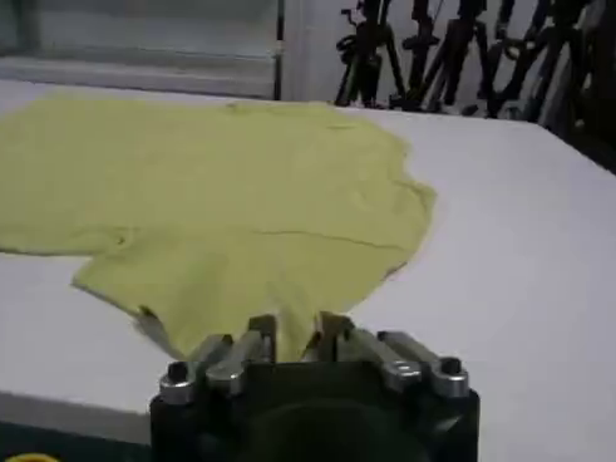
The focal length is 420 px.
lens-to-spot at (540, 43) distance ... 1.26 m
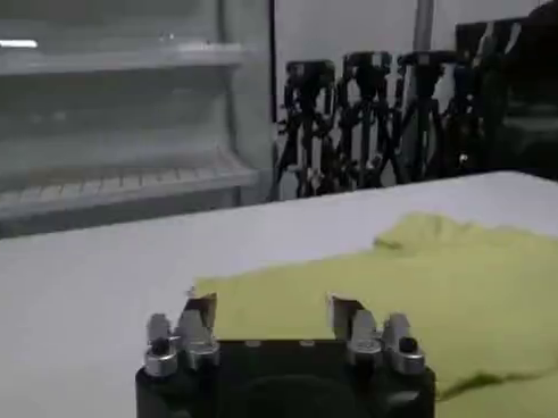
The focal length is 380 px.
lens-to-shirt at (476, 284) distance ... 0.45 m
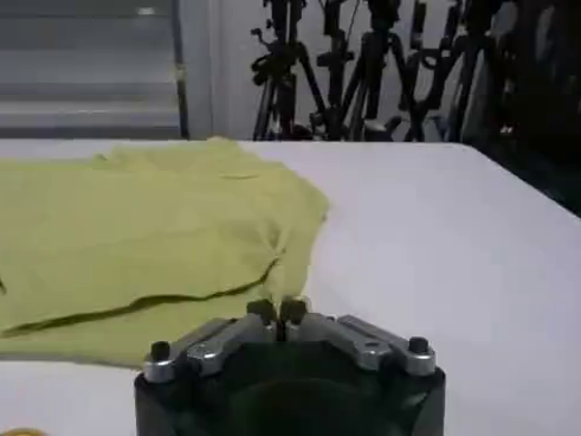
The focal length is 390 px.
lens-to-spot at (367, 71) distance ... 1.11 m
